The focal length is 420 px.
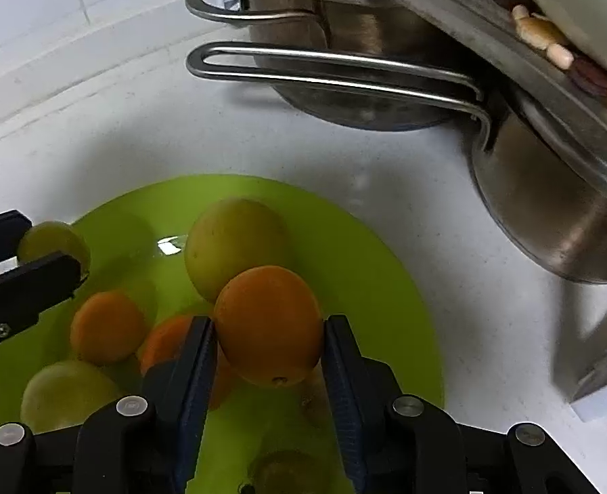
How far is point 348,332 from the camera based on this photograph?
0.11 m

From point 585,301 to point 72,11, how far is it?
1.451 ft

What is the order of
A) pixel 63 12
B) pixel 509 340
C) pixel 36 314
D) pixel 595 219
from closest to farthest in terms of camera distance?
pixel 36 314 < pixel 595 219 < pixel 509 340 < pixel 63 12

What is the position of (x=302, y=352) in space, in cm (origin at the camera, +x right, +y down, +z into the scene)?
(0.0, 2.9, 11.2)

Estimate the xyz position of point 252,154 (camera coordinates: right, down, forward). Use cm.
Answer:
(-3.3, -6.0, 26.6)

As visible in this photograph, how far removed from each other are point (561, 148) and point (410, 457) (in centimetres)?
14.8

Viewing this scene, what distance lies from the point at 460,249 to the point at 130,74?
301mm

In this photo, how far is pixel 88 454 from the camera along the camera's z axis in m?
0.06

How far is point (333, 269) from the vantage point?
204 millimetres

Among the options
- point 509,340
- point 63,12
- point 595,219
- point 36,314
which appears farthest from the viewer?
point 63,12

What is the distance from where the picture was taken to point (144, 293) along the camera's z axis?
0.679 ft

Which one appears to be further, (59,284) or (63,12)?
(63,12)

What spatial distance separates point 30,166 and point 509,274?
339 millimetres

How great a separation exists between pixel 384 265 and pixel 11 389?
198 mm

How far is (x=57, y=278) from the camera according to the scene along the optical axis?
0.12 m

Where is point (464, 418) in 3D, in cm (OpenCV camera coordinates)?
(7.7, 8.2, 17.6)

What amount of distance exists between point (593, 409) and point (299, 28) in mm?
245

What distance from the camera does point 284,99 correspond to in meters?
0.29

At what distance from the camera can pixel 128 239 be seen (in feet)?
0.71

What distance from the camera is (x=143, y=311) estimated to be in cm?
20.2

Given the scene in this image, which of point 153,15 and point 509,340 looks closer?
point 509,340

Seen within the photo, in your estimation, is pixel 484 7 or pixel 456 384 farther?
pixel 456 384

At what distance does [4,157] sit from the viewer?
0.28 meters
